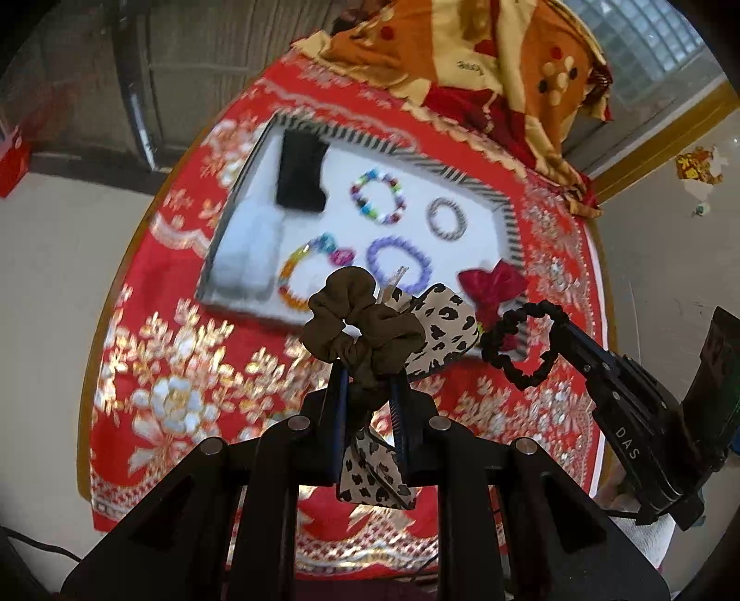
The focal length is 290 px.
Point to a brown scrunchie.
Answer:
(361, 328)

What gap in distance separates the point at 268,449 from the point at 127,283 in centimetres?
22.8

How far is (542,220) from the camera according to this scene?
441 millimetres

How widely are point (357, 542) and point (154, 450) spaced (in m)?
0.202

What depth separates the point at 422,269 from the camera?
11.83 inches

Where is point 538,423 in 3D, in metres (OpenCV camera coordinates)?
(0.232, 0.164, 0.309)

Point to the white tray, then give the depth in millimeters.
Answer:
[481, 206], 371 millimeters

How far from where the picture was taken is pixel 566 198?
20.00 inches

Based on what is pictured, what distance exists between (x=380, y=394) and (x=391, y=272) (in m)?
0.190

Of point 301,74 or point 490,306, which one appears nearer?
point 490,306

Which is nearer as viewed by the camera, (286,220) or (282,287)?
(282,287)

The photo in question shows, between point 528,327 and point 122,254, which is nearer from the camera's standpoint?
point 528,327

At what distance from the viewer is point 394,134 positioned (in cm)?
36.1

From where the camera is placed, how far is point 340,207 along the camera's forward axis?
0.948 ft

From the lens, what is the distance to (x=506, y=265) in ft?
1.011

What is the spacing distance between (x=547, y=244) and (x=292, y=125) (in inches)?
17.45

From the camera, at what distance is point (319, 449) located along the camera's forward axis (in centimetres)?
6.8

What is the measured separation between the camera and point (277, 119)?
0.874ft

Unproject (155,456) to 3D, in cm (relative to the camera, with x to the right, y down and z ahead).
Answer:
(-17.9, 13.1, 16.6)

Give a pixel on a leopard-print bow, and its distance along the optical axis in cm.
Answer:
(444, 331), 13.1 cm
